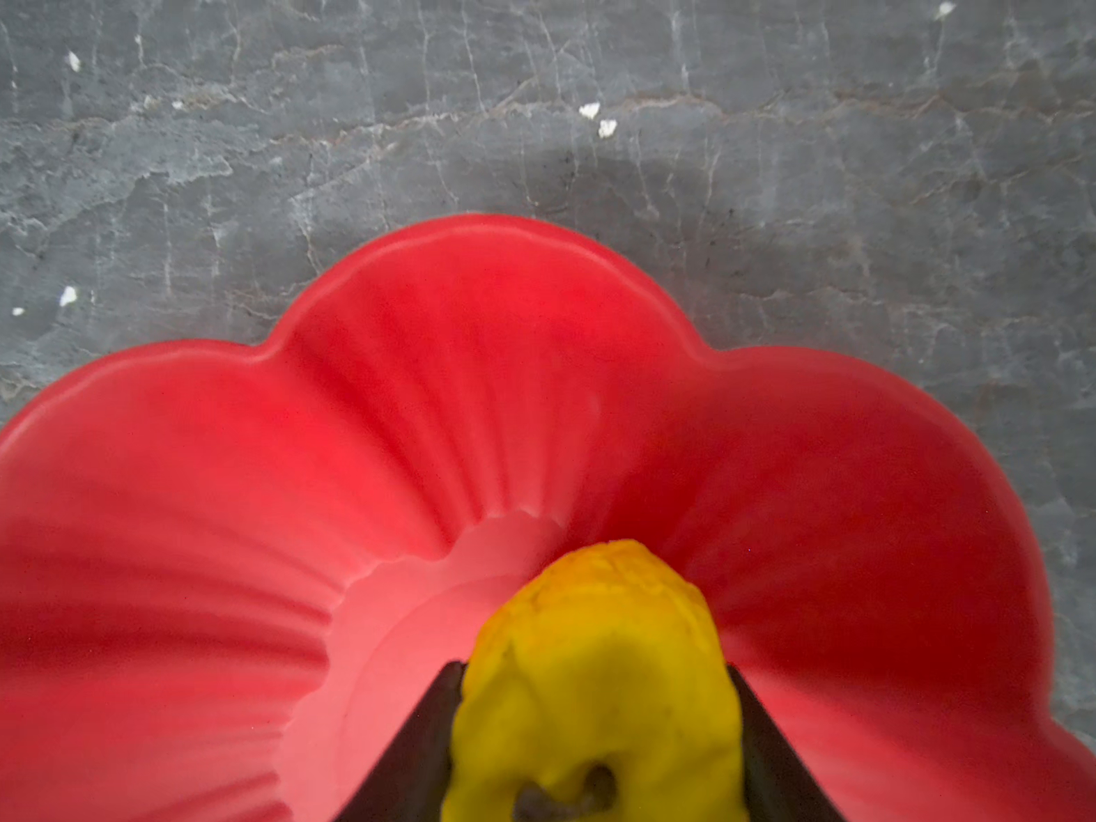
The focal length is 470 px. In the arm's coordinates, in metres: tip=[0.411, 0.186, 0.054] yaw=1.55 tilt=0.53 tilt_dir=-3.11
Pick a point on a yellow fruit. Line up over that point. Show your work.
Yellow fruit: at (594, 615)
Where the gripper would land: (594, 680)
Gap right in the image ≈ 0.001 m
Gap up in the image ≈ 0.019 m
Image right, in the arm's axes = (cos(yaw), sin(yaw)) = (cos(1.55), sin(1.55)) = (0.021, 1.000)
Image up, in the arm's axes = (-sin(yaw), cos(yaw)) = (-1.000, 0.021)
Move = gap right * image right + gap up * image up = 0.001 * (0.021, 1.000) + 0.019 * (-1.000, 0.021) = (-0.019, 0.001) m
Goal = tip + move = (0.411, 0.186) + (-0.019, 0.001) = (0.392, 0.187) m
Distance to move = sqrt((-0.019)^2 + 0.001^2) = 0.019 m
Already lined up (within 0.02 m)? 0.019 < 0.02, so yes
